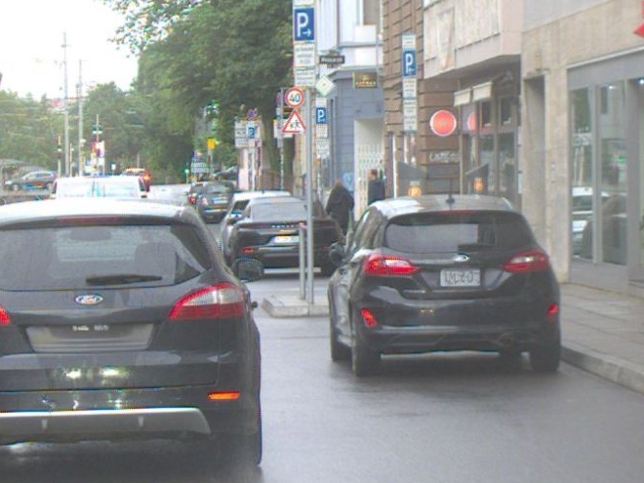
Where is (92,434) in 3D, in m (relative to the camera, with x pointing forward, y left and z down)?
(17.35, 1.19, 1.00)

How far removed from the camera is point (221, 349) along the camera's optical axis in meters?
16.8

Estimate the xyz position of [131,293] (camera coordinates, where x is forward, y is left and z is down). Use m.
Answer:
(16.72, 0.96, 0.26)

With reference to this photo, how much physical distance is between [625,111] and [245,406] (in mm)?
27021

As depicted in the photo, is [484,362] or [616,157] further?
[616,157]

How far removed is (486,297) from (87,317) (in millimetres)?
10515

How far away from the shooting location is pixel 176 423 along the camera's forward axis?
16.7 m

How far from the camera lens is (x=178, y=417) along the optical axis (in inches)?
659

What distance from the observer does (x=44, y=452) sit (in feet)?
55.2

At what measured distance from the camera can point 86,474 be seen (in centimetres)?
1684

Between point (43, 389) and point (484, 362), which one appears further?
point (484, 362)

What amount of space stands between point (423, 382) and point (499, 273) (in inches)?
68.1

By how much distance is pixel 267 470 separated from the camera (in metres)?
17.1

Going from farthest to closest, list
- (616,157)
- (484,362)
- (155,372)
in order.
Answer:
(616,157) → (484,362) → (155,372)

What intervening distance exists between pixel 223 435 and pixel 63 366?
877 millimetres

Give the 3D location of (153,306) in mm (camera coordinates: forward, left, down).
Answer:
(16728, 841, 323)

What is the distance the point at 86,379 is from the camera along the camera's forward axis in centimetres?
1670

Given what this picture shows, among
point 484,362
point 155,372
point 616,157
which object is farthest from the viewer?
point 616,157

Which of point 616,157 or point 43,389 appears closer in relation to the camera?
point 43,389

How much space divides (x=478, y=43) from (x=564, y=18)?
29.9 ft

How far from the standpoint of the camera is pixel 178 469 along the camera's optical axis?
17.3 meters

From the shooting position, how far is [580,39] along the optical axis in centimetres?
4800

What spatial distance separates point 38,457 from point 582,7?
1267 inches
